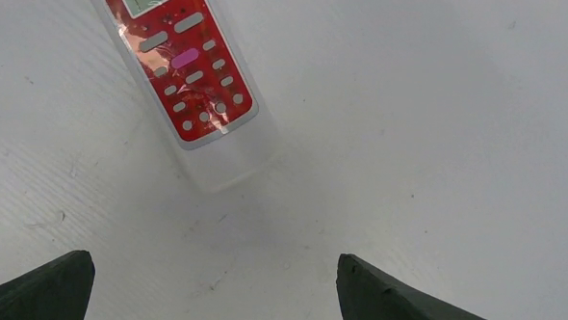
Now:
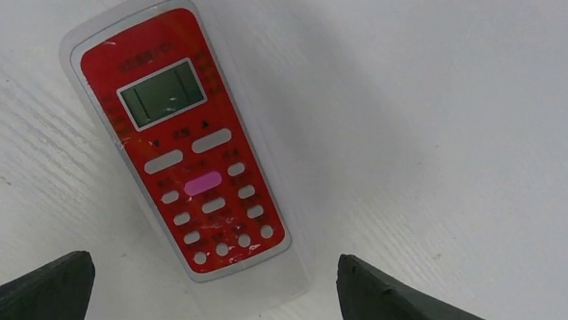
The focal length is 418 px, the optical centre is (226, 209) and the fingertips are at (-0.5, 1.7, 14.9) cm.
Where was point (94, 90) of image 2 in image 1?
out of view
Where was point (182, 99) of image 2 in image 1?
out of view
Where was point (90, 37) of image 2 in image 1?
out of view
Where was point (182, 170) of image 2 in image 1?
[168, 48]
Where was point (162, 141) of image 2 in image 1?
[151, 25]
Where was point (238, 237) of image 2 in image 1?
[216, 105]
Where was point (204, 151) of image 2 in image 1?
[183, 31]
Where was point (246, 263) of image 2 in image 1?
[225, 129]
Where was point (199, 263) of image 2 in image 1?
[187, 130]
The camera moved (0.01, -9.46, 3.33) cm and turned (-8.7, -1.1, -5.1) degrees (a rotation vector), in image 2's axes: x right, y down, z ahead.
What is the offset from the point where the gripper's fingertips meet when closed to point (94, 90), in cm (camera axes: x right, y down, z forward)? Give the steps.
Same point in image 1: out of view, so can't triangulate
Depth by eye ≈ 14.1 cm
Right of the camera = (x - centre x) × depth / focal length = (94 - 226) × 14.1 / 418 = -4.5 cm
Down from the camera = (y - centre y) × depth / focal length = (90 - 209) × 14.1 / 418 = -4.0 cm
Offset = (right, down, depth) - fingertips = (-4.5, -4.0, 14.1) - (-0.5, 1.7, 14.9) = (-4.0, -5.7, -0.8) cm
Would closing now pinch that exact spot? no
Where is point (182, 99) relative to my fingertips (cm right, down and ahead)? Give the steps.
Same point in image 1: out of view, so can't triangulate
Depth by eye ≈ 14.5 cm
Right of the camera = (x - centre x) × depth / focal length = (182 - 226) × 14.5 / 418 = -1.5 cm
Down from the camera = (y - centre y) × depth / focal length = (99 - 209) × 14.5 / 418 = -3.8 cm
Offset = (right, down, depth) - fingertips = (-1.5, -3.8, 14.5) - (-0.5, 1.7, 14.9) = (-1.0, -5.5, -0.4) cm
Would closing now pinch that exact spot? no
